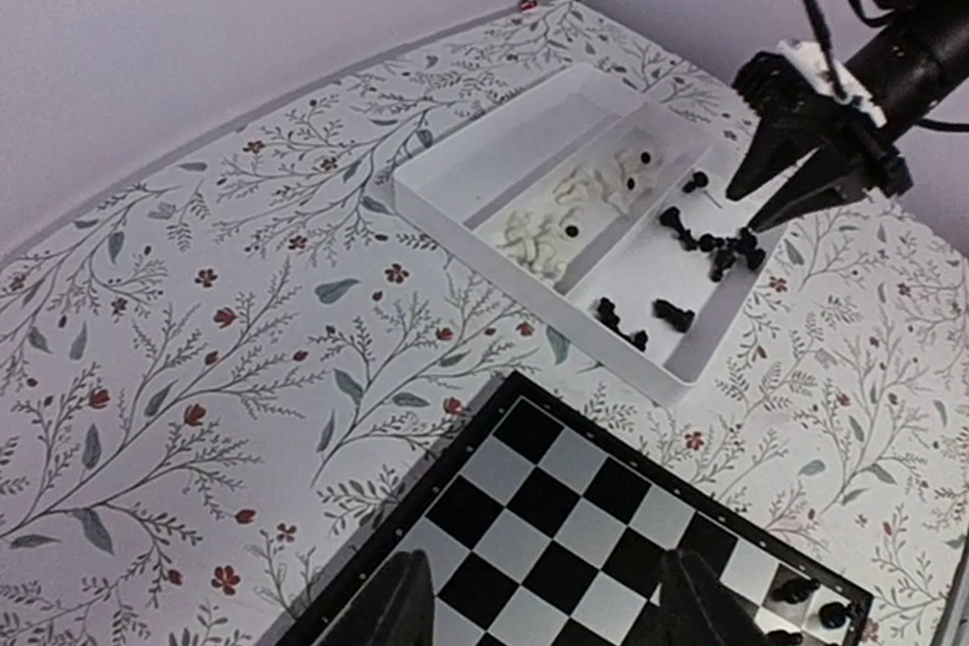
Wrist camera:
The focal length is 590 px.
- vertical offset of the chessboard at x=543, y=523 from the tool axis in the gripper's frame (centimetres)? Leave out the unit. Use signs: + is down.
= 16.3
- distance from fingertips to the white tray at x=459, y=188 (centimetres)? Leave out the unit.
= 40.0
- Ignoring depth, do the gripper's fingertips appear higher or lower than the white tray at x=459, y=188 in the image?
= lower
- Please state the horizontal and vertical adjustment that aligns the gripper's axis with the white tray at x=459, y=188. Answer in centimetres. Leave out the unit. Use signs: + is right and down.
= [-7.1, 4.5]
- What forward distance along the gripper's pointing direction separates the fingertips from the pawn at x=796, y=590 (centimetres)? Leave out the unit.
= 12.6
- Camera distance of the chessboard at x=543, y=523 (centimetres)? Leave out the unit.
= 30.3
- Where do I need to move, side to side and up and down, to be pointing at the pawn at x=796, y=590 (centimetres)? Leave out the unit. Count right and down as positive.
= [14.9, 20.6]
